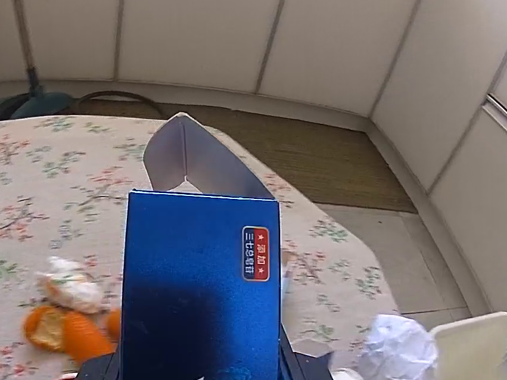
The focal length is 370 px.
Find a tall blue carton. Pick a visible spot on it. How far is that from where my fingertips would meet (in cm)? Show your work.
Where the fingertips would meet: at (204, 333), depth: about 13.1 cm
Tall blue carton: at (201, 258), depth: about 9.0 cm
Ahead = object depth - fingertip depth = 9.0 - 13.1 = -4.1 cm
Right of the fingertips: about -0.1 cm
Down from the fingertips: about -3.0 cm
Total distance = sqrt(ahead^2 + right^2 + down^2) = sqrt((-4.1)^2 + (-0.1)^2 + (-3.0)^2) = 5.1 cm
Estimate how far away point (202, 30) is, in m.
0.849
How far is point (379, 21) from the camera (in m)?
0.829
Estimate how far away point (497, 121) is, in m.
0.582
